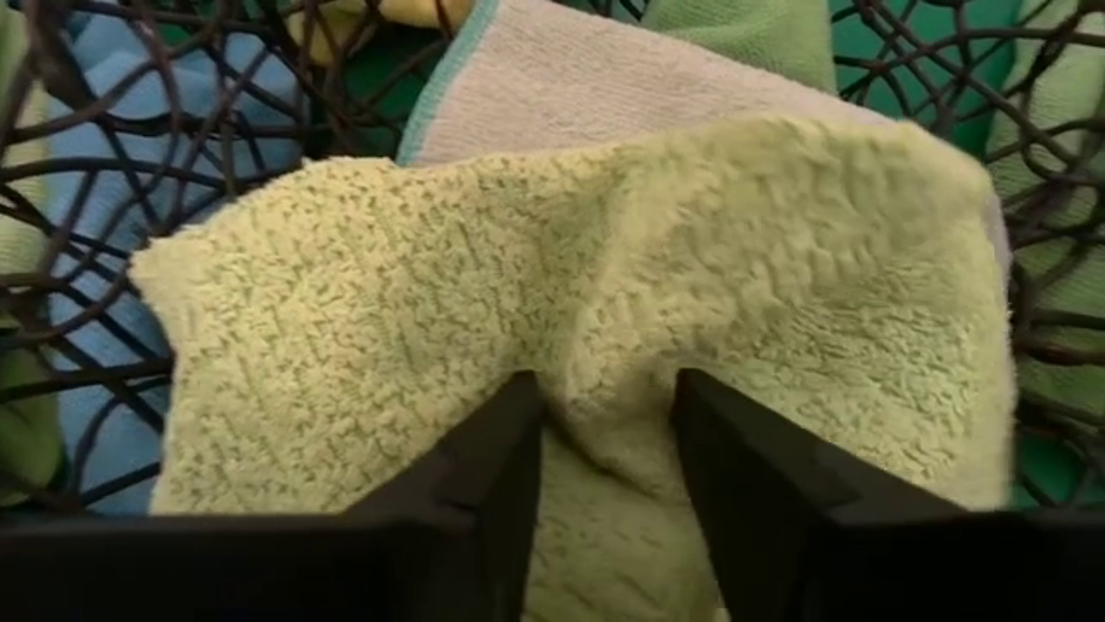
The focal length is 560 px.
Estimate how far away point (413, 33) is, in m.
0.225
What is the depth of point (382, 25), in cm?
21.7
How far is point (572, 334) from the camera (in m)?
0.101
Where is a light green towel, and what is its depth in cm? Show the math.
Pixel: (587, 329)
Endpoints: (166, 425), (1008, 340)
Apparent span = sqrt((1008 - 166)^2 + (425 - 340)^2) = 846 px
True span ≈ 15.8 cm
Distance = focal length * true span / apparent span = 560 * 15.8 / 846 = 10.5 cm
